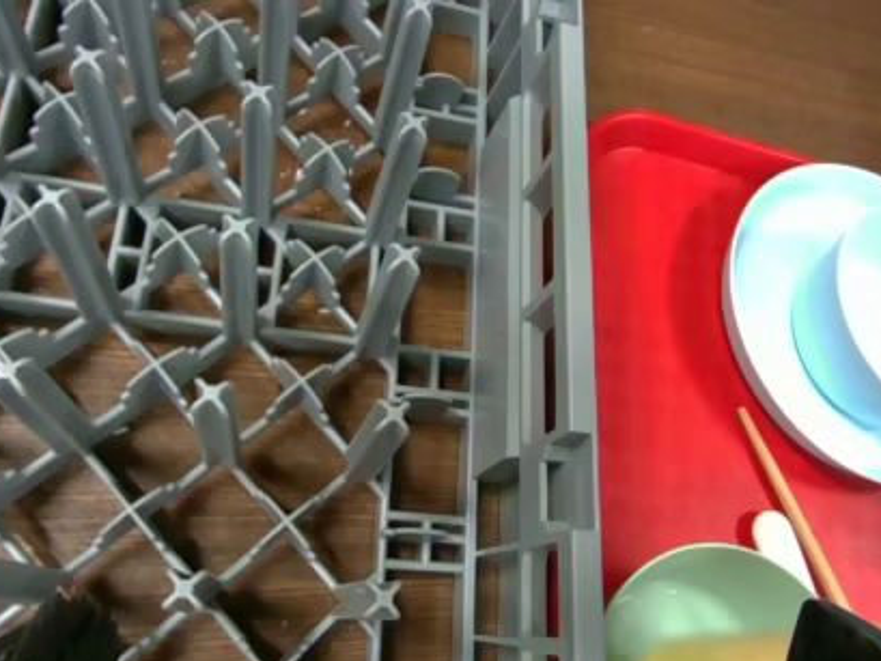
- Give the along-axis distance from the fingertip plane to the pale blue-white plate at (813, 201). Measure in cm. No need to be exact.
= 33
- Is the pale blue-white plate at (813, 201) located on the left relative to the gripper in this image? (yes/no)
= no
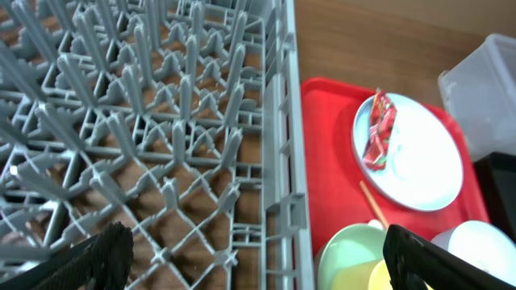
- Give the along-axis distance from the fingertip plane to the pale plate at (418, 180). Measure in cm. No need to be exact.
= 25
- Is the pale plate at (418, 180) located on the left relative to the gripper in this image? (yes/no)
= no
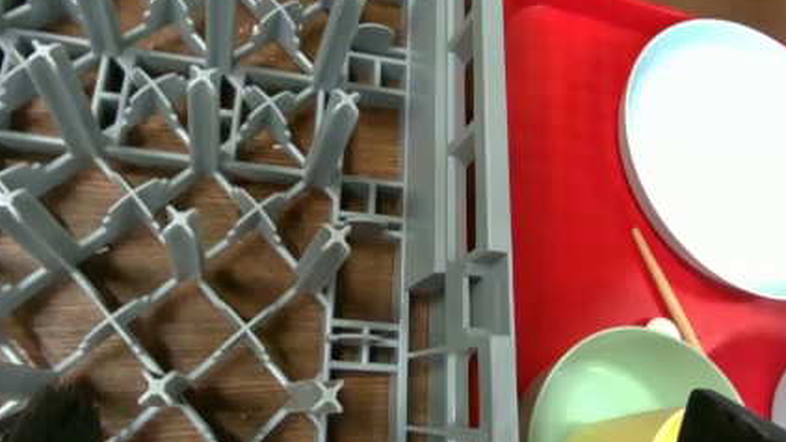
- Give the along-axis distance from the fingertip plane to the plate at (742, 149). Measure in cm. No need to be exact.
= 29
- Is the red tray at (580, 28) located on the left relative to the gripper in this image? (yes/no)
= no
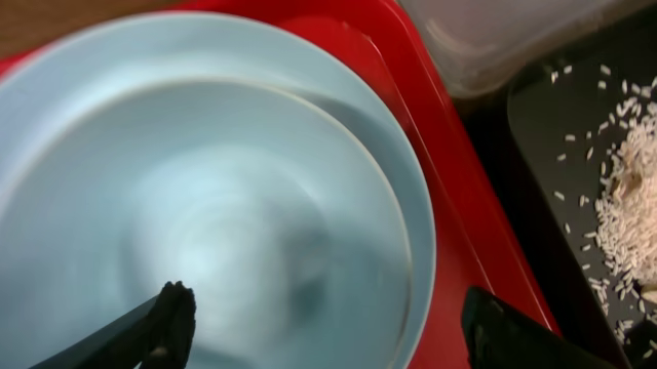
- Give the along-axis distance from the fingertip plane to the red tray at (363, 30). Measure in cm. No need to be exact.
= 11
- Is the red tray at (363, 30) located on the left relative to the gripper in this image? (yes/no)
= no
